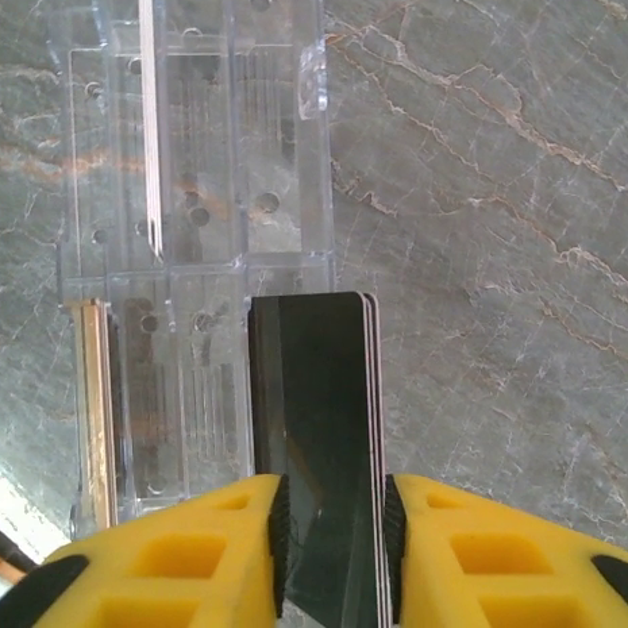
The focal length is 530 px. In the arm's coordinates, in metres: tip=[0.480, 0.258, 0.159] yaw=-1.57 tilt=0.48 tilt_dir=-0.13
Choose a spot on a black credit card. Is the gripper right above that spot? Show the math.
Black credit card: pixel (316, 426)
Going straight down, the gripper lands at: (327, 445)
Error right in the image ≈ -0.003 m
Error up in the image ≈ 0.004 m
Image right, in the arm's axes = (cos(yaw), sin(yaw)) = (cos(-1.57), sin(-1.57)) = (0.001, -1.000)
Image up, in the arm's axes = (-sin(yaw), cos(yaw)) = (1.000, 0.001)
Move = error right · image right + error up · image up = -0.003 · (0.001, -1.000) + 0.004 · (1.000, 0.001) = (0.004, 0.003) m
Goal = tip + move = (0.480, 0.258) + (0.004, 0.003) = (0.484, 0.261) m
Distance to move = √(0.004² + 0.003²) = 0.005 m
Lined up (within 0.02 m)? 0.005 < 0.02, so yes
